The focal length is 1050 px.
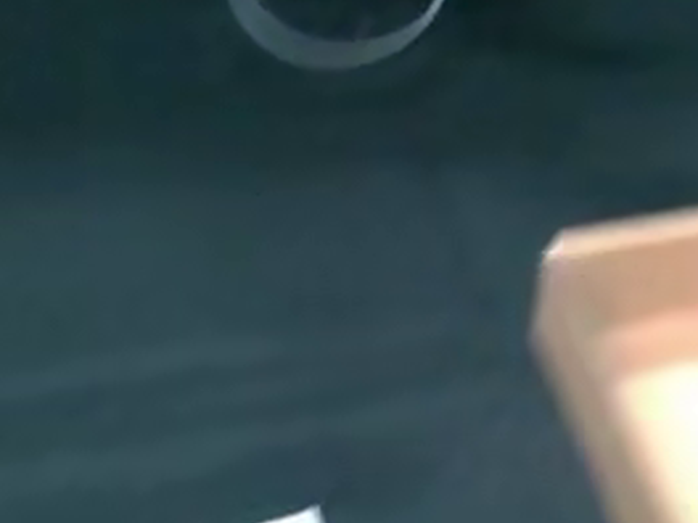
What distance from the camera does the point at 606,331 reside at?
0.337m

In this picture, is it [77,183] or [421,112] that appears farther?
[421,112]

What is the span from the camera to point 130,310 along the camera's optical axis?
0.348 m

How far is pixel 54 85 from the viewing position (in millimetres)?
427

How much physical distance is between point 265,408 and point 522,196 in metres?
0.129

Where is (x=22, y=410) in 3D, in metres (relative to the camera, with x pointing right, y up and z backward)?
(-0.099, -0.046, -0.321)

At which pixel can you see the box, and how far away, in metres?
(635, 487), 0.266 metres

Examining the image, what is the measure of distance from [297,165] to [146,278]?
0.244 ft

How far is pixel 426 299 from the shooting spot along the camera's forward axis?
35.0 cm

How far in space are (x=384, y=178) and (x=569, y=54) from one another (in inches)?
4.33

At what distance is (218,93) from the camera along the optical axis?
424mm

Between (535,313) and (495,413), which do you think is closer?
(495,413)

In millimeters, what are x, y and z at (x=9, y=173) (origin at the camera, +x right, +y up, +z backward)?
(-122, 31, -393)

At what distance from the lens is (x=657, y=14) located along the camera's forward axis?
46.1 cm

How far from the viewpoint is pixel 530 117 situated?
414 mm

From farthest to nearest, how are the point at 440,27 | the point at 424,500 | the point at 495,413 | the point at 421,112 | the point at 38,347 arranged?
the point at 440,27, the point at 421,112, the point at 38,347, the point at 495,413, the point at 424,500

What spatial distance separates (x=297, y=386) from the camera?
32.5 centimetres

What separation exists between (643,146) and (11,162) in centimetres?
23.7
